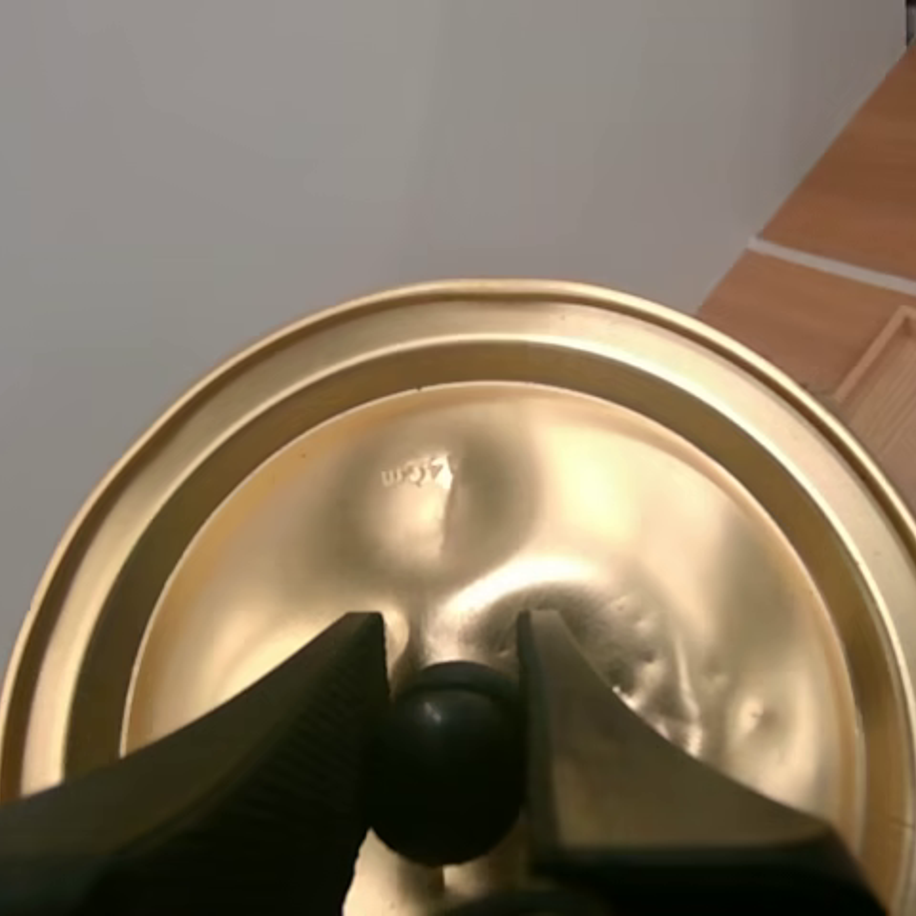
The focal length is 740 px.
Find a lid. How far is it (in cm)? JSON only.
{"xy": [457, 457], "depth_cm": 14.2}
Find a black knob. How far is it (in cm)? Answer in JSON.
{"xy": [445, 764], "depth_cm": 11.1}
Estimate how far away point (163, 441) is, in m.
0.139
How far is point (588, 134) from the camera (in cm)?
44.9
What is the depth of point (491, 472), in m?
0.141
